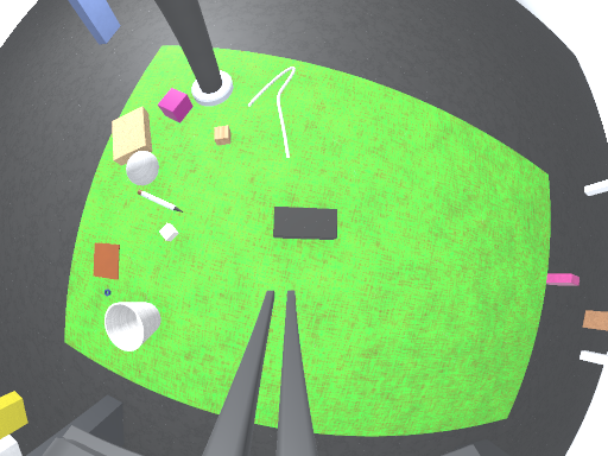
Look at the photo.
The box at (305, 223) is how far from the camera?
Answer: I'd estimate 42.4 cm.
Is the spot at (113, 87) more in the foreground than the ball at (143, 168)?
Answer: no
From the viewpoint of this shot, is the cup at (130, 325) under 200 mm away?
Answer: no
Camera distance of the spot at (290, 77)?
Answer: About 49.4 cm.
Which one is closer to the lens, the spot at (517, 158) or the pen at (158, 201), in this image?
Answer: the pen at (158, 201)
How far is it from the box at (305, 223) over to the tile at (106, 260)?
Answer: Just about 41.2 cm.
